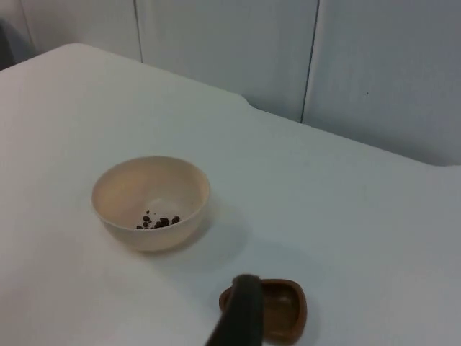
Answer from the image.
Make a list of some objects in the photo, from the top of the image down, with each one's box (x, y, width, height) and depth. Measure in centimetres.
1. beige plastic bowl: [91, 156, 119, 96], 61.4 cm
2. small dark brown piece: [160, 218, 10, 9], 59.7 cm
3. brown bowl: [219, 279, 89, 66], 48.6 cm

